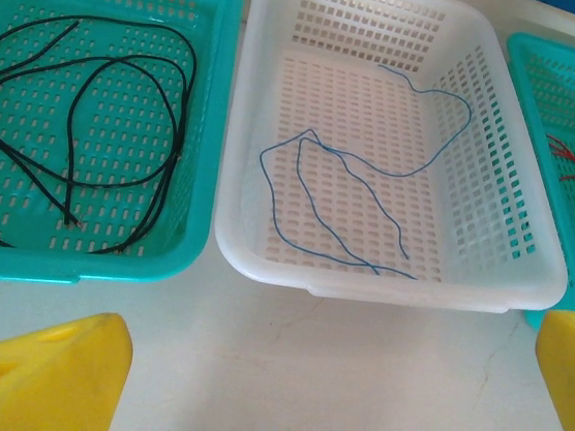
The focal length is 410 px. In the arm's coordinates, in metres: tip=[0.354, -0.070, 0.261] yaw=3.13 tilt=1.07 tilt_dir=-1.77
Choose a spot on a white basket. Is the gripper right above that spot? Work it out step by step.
White basket: pixel (329, 20)
Spot straight below the gripper: (224, 412)
Gap right in the picture ~ 0.060 m
Gap up in the picture ~ 0.389 m
Picture right, in the arm's axes = (cos(yaw), sin(yaw)) = (cos(3.13), sin(3.13)) = (-1.000, 0.012)
Picture up, in the arm's axes = (-sin(yaw), cos(yaw)) = (-0.012, -1.000)
Move = gap right * picture right + gap up * picture up = 0.060 * (-1.000, 0.012) + 0.389 * (-0.012, -1.000) = (-0.065, -0.388) m
New position = tip + move = (0.354, -0.070) + (-0.065, -0.388) = (0.289, -0.458) m
Length of the move = sqrt((-0.065)**2 + (-0.388)**2) = 0.393 m
Lined up (within 0.02 m)? 0.393 >= 0.02, so no
